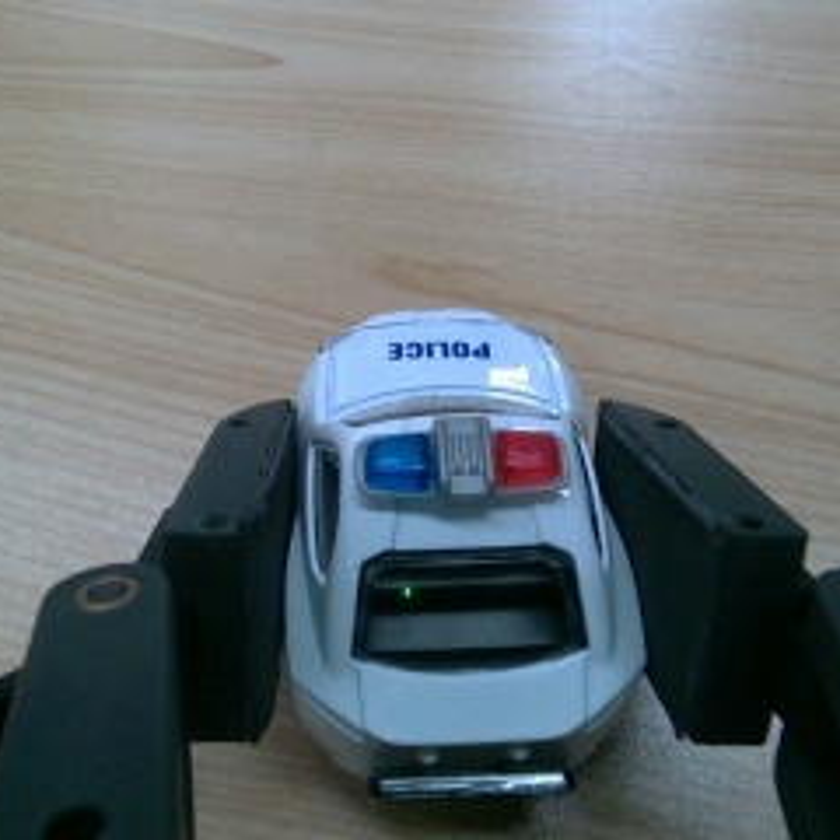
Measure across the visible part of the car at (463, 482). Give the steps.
True size ≈ 5.6 cm
Edges: (463, 309), (463, 796)
Apparent size = 796 - 309 = 487 px
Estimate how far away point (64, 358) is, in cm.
13.3
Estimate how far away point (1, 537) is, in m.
0.118
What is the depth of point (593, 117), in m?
0.156
